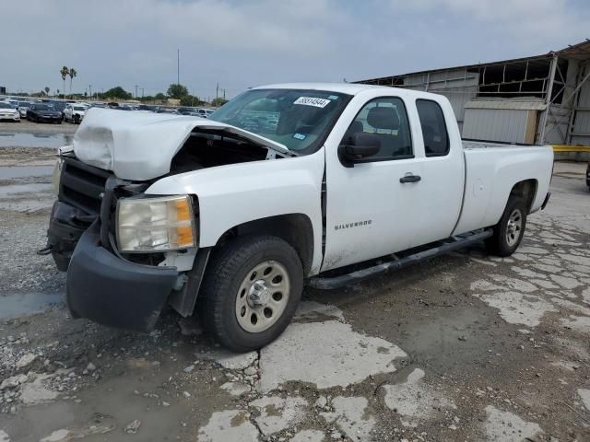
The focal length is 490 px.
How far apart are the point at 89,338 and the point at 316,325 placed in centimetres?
170

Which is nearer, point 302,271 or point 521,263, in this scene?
point 302,271

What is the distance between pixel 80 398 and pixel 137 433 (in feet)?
1.64

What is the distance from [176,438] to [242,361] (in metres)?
0.82

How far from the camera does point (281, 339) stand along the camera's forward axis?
367 centimetres

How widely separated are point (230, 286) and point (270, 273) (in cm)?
39

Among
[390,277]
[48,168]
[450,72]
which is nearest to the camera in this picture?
[390,277]

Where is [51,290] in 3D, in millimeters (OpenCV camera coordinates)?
(-2133, 609, 4262)

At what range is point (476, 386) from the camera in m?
3.21

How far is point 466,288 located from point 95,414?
12.1 feet

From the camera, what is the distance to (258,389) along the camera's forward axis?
304cm

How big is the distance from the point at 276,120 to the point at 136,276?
75.9 inches

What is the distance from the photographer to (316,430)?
2.69 metres

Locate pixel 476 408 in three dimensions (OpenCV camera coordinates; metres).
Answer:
(1.10, 1.14, 2.96)

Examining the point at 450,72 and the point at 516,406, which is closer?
the point at 516,406

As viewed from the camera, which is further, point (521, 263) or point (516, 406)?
point (521, 263)

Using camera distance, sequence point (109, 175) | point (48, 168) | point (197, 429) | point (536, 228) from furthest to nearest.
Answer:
point (48, 168), point (536, 228), point (109, 175), point (197, 429)

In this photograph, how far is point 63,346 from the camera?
336cm

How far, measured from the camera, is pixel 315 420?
2.77m

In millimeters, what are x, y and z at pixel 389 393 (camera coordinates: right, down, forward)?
(595, 1088, 3068)

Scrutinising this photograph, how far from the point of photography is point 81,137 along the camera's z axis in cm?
349

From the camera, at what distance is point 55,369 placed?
3109 mm

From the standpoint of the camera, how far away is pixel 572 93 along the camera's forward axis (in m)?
22.4
